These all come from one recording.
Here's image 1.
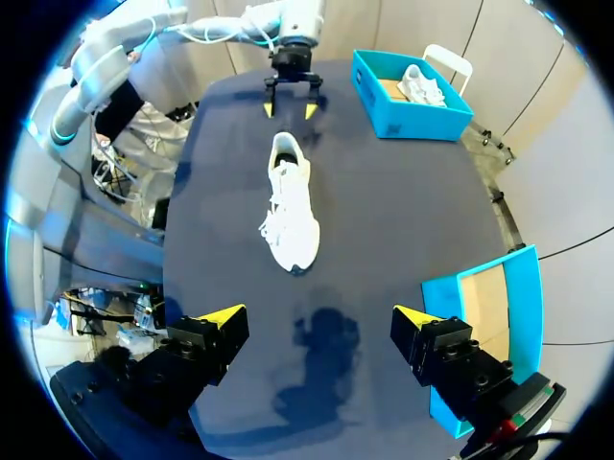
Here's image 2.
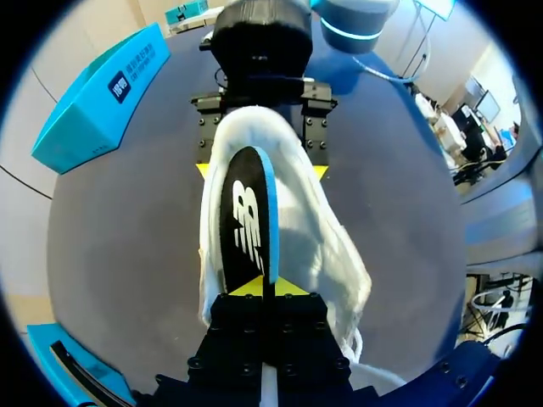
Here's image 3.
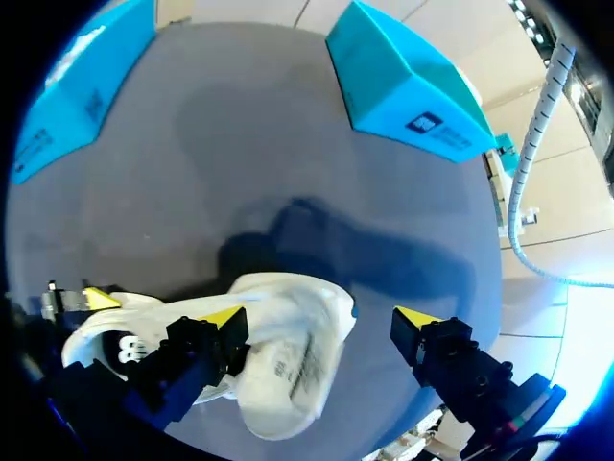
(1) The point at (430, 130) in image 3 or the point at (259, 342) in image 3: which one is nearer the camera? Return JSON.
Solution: {"answer": "point at (259, 342) in image 3"}
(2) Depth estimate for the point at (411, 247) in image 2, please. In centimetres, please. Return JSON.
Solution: {"answer_cm": 18.4}
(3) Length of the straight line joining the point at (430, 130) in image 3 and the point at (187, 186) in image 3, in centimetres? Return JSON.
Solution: {"answer_cm": 38.0}
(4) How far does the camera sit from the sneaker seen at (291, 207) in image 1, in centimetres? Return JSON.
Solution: {"answer_cm": 37.3}
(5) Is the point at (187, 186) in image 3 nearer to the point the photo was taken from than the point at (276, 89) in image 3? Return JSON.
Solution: {"answer": true}
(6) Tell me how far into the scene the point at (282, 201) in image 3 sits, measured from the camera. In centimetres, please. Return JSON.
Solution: {"answer_cm": 22.9}
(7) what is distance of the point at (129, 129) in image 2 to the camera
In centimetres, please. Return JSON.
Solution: {"answer_cm": 23.7}
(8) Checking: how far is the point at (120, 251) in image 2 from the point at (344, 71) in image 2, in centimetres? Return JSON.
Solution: {"answer_cm": 51.8}
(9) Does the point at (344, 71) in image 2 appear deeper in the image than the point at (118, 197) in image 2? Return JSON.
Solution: {"answer": true}
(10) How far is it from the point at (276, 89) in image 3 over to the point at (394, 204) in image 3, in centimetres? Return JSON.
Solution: {"answer_cm": 25.9}
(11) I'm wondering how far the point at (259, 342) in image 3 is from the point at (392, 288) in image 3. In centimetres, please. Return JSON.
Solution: {"answer_cm": 21.2}
